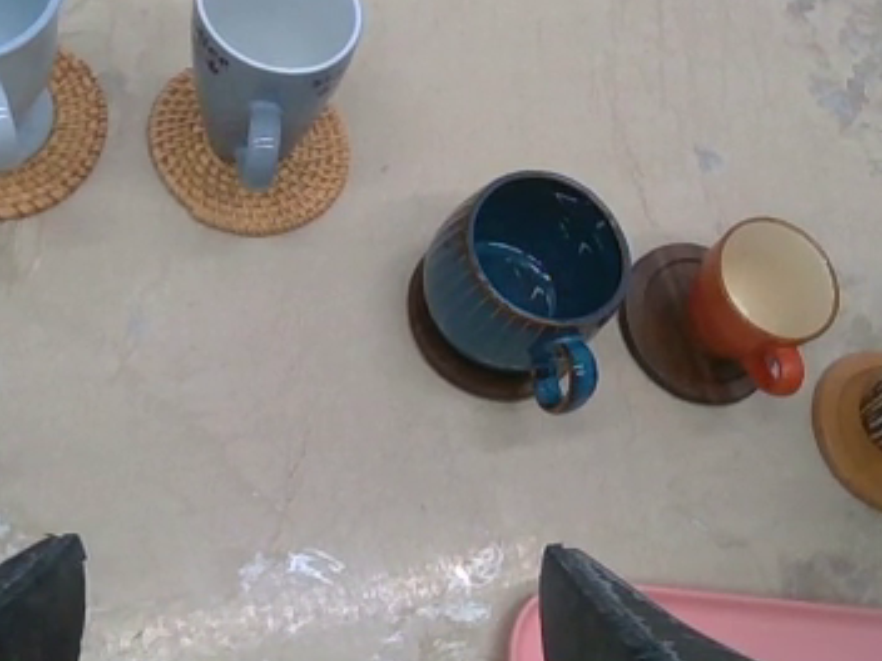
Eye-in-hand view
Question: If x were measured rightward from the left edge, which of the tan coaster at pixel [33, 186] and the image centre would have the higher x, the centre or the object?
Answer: the centre

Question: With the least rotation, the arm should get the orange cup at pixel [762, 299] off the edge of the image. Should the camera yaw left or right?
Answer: left

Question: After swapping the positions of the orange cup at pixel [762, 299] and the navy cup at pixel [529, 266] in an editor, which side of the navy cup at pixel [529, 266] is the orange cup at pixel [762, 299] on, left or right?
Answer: left

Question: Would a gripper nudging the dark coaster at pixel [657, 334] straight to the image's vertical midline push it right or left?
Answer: left

